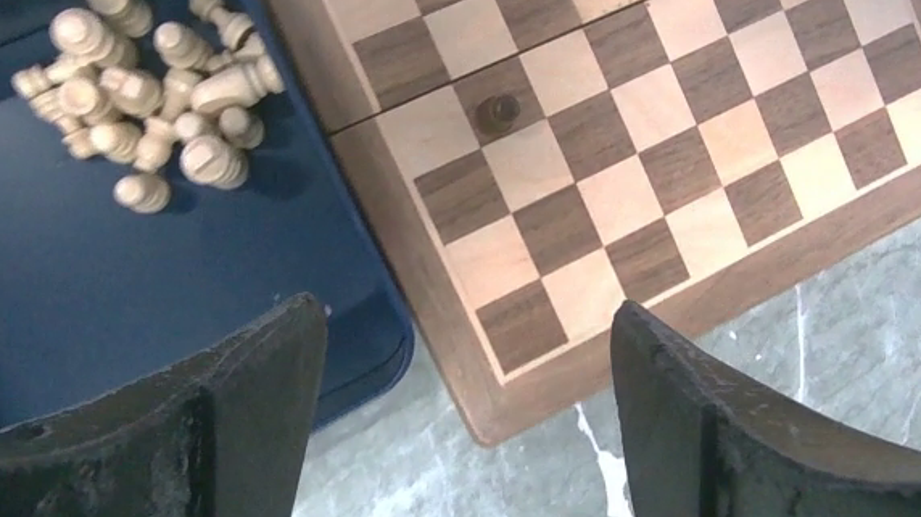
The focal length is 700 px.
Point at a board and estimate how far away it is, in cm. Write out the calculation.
Position in the image: (749, 124)
Endpoints: (611, 14), (749, 305)
Apparent size = √((749 - 611)² + (305 - 14)²) = 322 px
Physical size ≈ 14.2 cm
Distance from the camera = focal length · physical size / apparent size = 700 · 14.2 / 322 = 30.9 cm
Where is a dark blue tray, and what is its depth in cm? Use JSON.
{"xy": [10, 293], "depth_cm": 27.5}
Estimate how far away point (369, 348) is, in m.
0.300
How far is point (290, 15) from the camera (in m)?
0.272
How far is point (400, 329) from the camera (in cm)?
30.1
